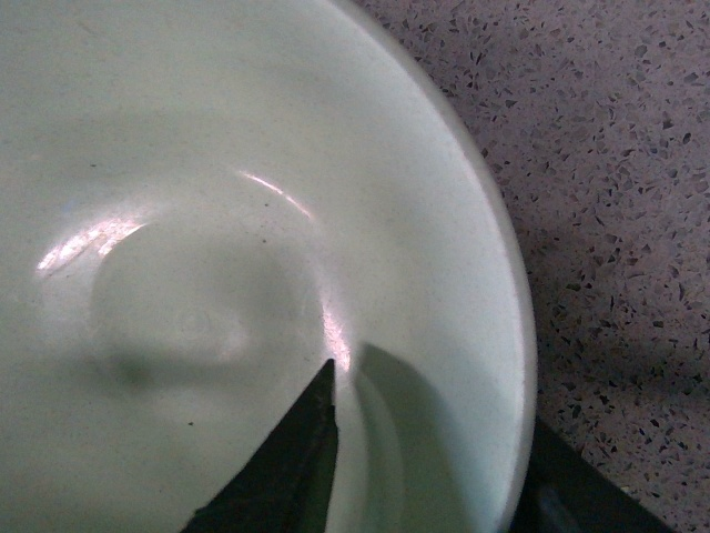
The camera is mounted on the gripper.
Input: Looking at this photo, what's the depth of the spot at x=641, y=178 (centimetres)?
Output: 11.0
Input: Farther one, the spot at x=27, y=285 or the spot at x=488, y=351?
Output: spot at x=27, y=285
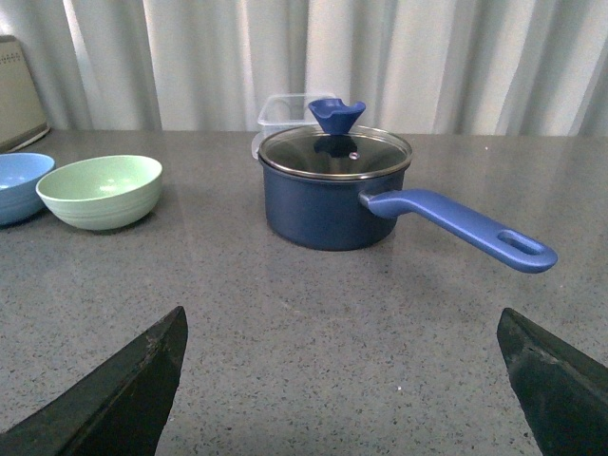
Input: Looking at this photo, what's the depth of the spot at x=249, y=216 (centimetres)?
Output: 47.1
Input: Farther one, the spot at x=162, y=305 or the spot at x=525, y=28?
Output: spot at x=525, y=28
